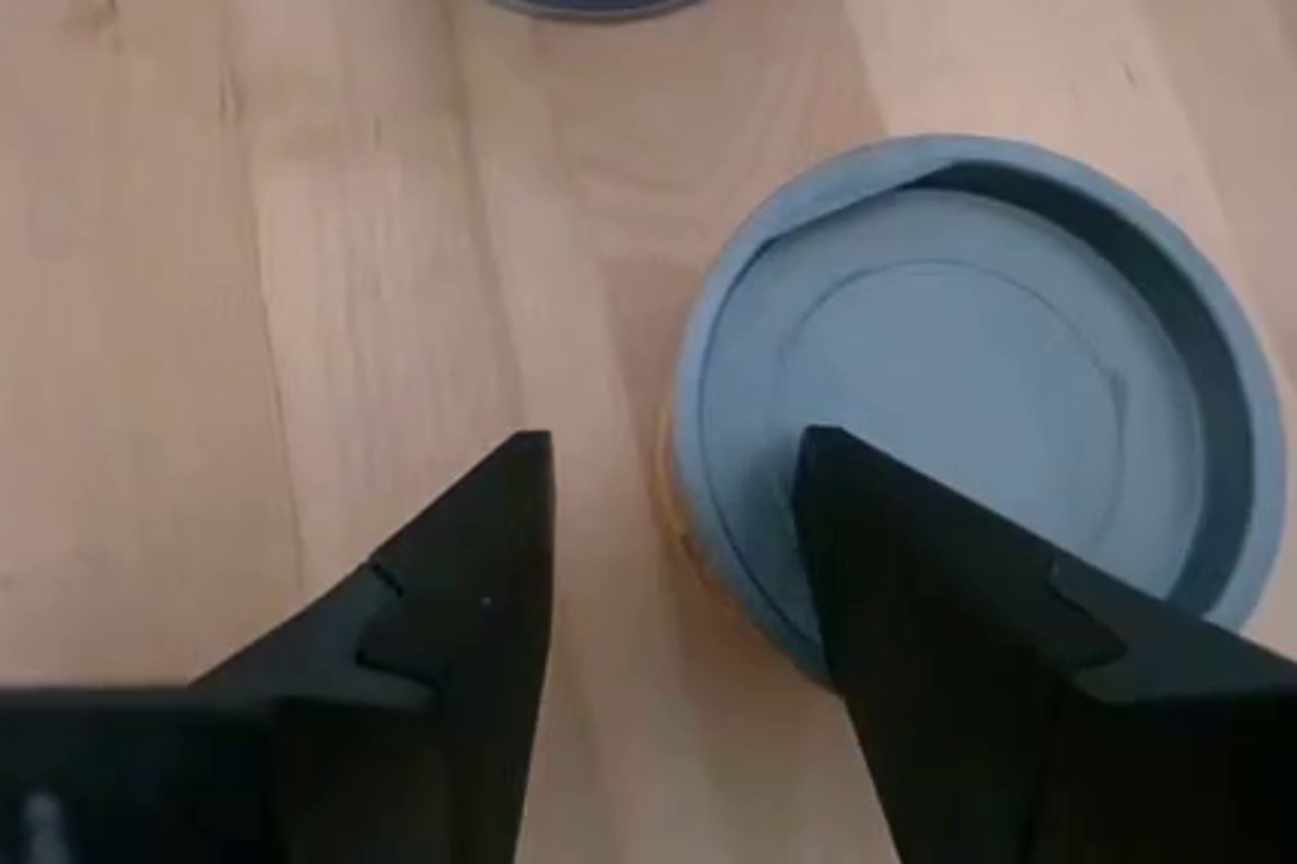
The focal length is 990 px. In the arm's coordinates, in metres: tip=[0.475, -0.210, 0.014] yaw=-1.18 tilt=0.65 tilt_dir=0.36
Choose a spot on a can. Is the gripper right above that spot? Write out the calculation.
Can: pixel (980, 447)
Where the gripper would land: (693, 485)
Offset right in the image: about 0.032 m
Offset up in the image: about 0.005 m
Image right, in the arm's axes = (cos(yaw), sin(yaw)) = (cos(-1.18), sin(-1.18)) = (0.381, -0.925)
Image up, in the arm's axes = (-sin(yaw), cos(yaw)) = (0.925, 0.381)
Move = offset right * image right + offset up * image up = 0.032 * (0.381, -0.925) + 0.005 * (0.925, 0.381) = (0.017, -0.028) m
New position = tip + move = (0.475, -0.210) + (0.017, -0.028) = (0.492, -0.238) m
Distance to move = sqrt(0.017^2 + (-0.028)^2) = 0.033 m
Lined up (within 0.02 m)? 0.033 >= 0.02, so no
